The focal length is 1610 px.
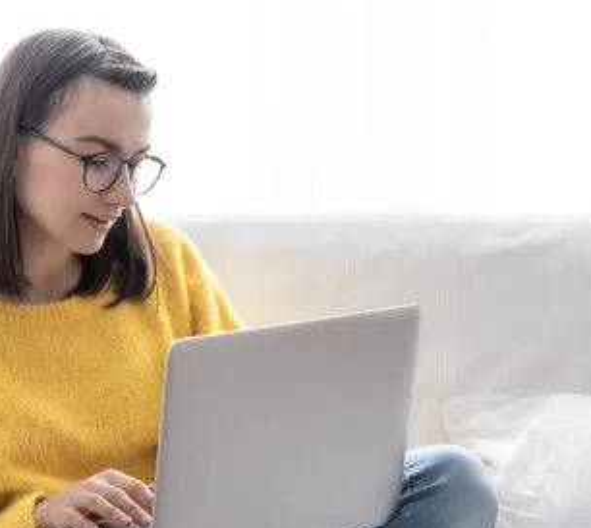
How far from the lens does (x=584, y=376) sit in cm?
209

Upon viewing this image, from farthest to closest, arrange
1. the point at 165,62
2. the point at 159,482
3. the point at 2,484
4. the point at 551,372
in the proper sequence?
the point at 165,62
the point at 551,372
the point at 2,484
the point at 159,482

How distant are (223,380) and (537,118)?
1423 mm

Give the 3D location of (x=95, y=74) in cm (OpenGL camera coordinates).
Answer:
(-22, 21, -179)

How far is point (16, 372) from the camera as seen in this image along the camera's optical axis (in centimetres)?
179

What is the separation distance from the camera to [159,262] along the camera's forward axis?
196 cm

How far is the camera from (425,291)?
212 cm

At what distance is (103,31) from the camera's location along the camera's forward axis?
2650 millimetres

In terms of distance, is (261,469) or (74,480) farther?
(74,480)

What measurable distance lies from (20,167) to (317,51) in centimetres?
93

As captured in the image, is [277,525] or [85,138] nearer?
[277,525]

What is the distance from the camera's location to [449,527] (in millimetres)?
1653

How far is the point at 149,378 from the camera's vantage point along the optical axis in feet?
6.07

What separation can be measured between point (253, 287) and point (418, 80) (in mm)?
690

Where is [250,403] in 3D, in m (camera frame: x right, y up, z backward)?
(-0.04, -0.12, -1.42)

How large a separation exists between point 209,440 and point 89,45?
59 cm

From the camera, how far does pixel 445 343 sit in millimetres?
2110

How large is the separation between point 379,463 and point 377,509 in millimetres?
57

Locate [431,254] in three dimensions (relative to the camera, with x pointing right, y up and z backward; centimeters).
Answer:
(18, 1, -213)

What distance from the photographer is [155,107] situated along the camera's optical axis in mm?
2658

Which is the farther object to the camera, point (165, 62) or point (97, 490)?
point (165, 62)

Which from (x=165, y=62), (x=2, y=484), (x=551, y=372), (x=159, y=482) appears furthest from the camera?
(x=165, y=62)

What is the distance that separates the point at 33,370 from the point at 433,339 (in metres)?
0.57
